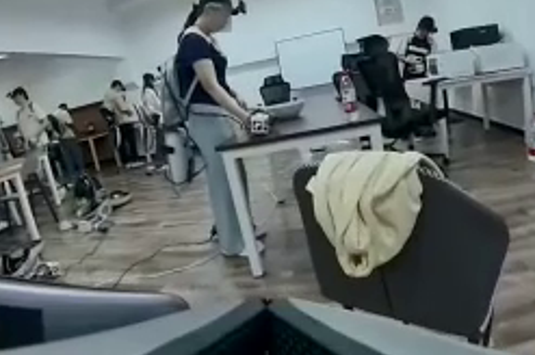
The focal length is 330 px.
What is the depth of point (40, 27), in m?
4.01
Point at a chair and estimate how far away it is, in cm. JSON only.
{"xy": [445, 254], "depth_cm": 48.6}
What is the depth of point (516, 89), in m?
2.82
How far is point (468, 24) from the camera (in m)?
3.65
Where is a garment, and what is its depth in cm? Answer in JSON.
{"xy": [371, 202], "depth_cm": 44.8}
